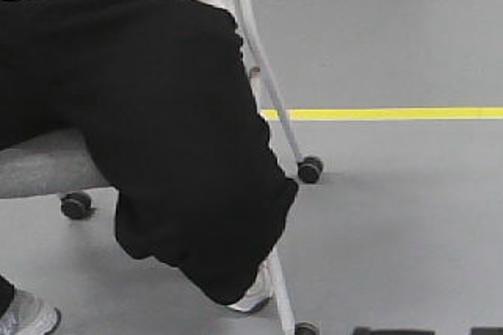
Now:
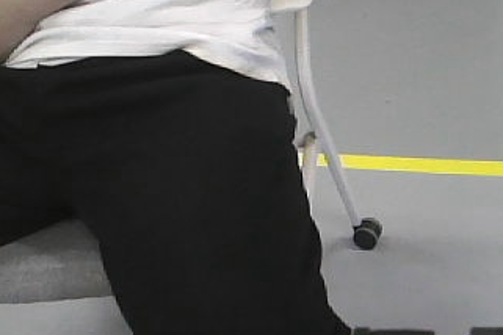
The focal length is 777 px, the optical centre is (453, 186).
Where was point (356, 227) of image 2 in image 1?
[300, 164]
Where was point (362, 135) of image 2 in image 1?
[301, 93]
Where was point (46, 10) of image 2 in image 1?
out of view
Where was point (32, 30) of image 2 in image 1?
out of view
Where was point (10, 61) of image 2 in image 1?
out of view
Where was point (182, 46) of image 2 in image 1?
out of view
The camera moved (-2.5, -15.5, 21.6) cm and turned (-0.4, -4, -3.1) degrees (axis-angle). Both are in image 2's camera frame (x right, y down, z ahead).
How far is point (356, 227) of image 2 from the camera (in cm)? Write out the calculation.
Match in image 1: (300, 164)
Lens distortion: small
With the camera's turn undone = (300, 164) rotated by (0.4, 4, 3.1) degrees = (357, 152)
Disparity in y = 152 - 227 = -75 px
Pixels from centre = 152 - 186 = -34 px
Depth = (focal length * move down - pixels from centre * move ahead) / disparity = (777 * (-15.5) - (-34) * 21.6) / (-75) = (-12043.5 - (-734.4)) / (-75) = -11309.1 / (-75) = 150.8 cm
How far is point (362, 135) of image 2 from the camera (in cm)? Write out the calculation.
Match in image 1: (301, 93)
Lens distortion: small
With the camera's turn undone = (301, 93) rotated by (0.4, 4, 3.1) degrees = (362, 82)
Disparity in y = 82 - 135 = -53 px
Pixels from centre = 82 - 186 = -104 px
Depth = (focal length * move down - pixels from centre * move ahead) / disparity = (777 * (-15.5) - (-104) * 21.6) / (-53) = (-12043.5 - (-2246.4)) / (-53) = -9797.1 / (-53) = 184.9 cm
